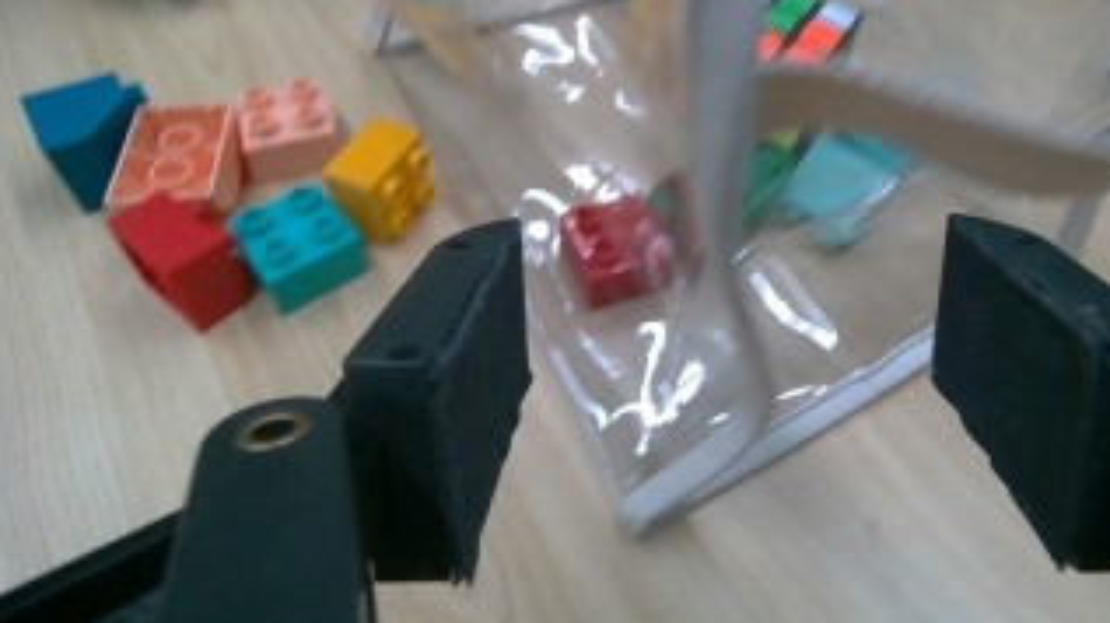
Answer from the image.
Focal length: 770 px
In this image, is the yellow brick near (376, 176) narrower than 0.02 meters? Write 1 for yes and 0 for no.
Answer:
0
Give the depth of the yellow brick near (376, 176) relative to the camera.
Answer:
The yellow brick near (376, 176) sits 25.4 centimeters from the camera.
